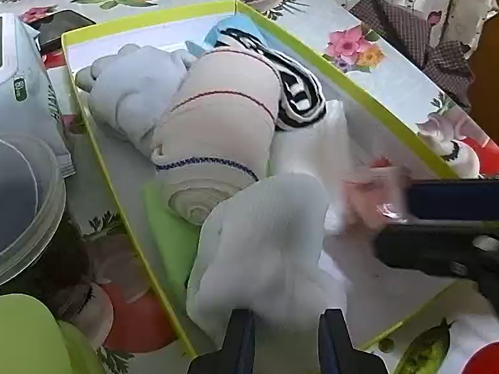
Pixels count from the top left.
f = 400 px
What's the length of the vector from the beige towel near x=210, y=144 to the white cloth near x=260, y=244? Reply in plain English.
4.8 cm
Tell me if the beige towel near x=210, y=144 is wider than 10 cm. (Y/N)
N
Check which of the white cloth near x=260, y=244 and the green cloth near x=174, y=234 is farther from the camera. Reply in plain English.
Probably the green cloth.
